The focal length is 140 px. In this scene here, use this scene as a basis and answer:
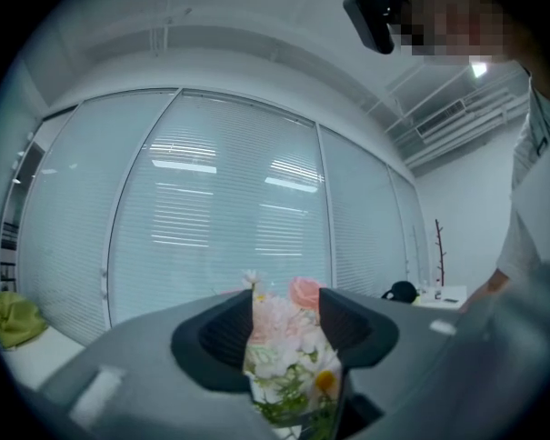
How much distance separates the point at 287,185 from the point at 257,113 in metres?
0.644

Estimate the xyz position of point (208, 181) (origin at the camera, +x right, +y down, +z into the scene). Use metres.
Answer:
(-0.331, -0.194, 0.636)

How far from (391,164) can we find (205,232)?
87.22 inches

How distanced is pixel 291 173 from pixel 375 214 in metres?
0.828

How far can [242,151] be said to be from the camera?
0.745 m

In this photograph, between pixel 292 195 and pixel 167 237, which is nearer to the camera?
pixel 167 237

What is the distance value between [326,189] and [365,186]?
0.489m

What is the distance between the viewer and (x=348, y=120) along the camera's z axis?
130.8 centimetres

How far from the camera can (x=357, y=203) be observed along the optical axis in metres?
0.973

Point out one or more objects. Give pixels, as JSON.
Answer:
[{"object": "flowers", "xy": [289, 343]}]

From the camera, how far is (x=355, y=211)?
0.943 metres

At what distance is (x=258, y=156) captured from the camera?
774 mm

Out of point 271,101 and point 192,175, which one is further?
point 271,101

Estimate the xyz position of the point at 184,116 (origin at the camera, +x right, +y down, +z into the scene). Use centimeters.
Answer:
(-58.6, -66.7, 67.0)

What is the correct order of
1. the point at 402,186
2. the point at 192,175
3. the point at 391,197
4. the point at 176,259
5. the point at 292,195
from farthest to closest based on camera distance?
the point at 402,186 → the point at 391,197 → the point at 292,195 → the point at 192,175 → the point at 176,259

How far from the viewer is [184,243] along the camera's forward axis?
1.742 feet

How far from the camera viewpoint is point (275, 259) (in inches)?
25.99

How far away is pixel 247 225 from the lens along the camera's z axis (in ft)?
2.143
